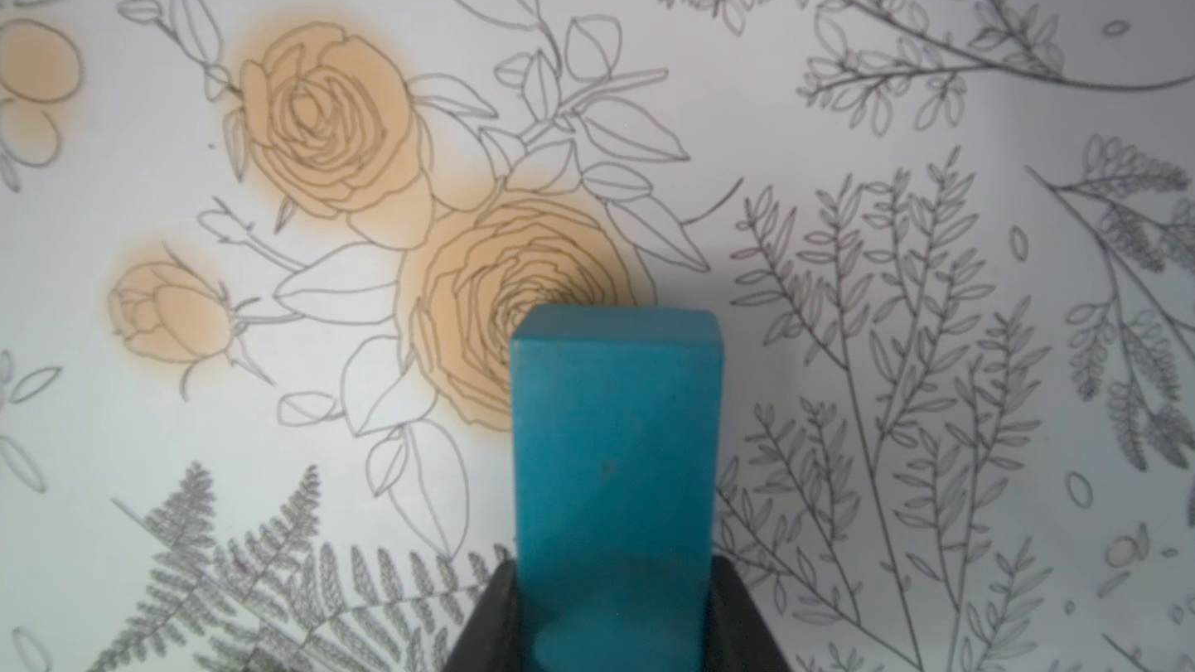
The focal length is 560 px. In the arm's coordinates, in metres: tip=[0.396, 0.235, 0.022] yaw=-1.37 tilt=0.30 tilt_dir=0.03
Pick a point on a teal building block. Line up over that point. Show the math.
Teal building block: at (615, 460)
Going straight down, the gripper lands at: (607, 589)
Gap right in the image ≈ 0.001 m
Gap up in the image ≈ 0.028 m
Image right, in the arm's axes = (cos(yaw), sin(yaw)) = (cos(-1.37), sin(-1.37)) = (0.199, -0.980)
Image up, in the arm's axes = (-sin(yaw), cos(yaw)) = (0.980, 0.199)
Move = gap right · image right + gap up · image up = 0.001 · (0.199, -0.980) + 0.028 · (0.980, 0.199) = (0.028, 0.005) m
Goal = tip + move = (0.396, 0.235) + (0.028, 0.005) = (0.424, 0.240) m
Length of the move = √(0.028² + 0.005²) = 0.028 m
Lined up already (within 0.02 m)? 0.028 ≥ 0.02, so no
